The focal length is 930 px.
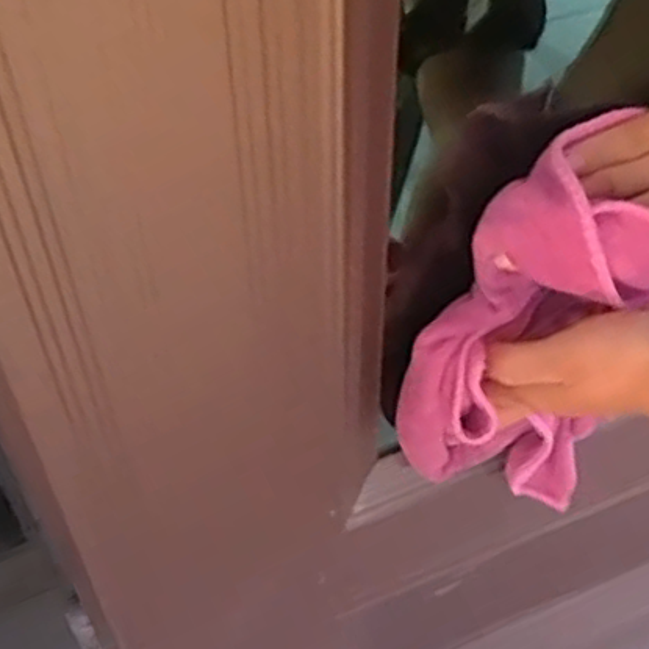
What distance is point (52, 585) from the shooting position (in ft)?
3.22

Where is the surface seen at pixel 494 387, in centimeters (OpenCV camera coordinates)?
(7.0, 2.6, 38.5)

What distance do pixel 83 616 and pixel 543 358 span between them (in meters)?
0.38

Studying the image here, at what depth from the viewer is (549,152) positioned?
1.169ft

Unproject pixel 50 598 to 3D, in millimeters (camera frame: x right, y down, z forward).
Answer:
(-285, 285, 960)

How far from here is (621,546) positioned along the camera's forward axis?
805 millimetres

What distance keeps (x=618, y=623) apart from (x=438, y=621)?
0.529ft

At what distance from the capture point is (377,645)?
0.75 metres

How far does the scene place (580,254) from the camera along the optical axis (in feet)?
1.15

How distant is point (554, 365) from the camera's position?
0.37 metres

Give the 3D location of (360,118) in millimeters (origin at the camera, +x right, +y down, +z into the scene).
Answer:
(11, -66, 301)

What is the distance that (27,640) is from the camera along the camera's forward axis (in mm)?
919

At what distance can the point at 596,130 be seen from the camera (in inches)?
14.42

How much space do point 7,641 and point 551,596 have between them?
0.53 metres

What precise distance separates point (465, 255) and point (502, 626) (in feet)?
1.55

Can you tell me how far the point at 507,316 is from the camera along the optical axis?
38.5cm
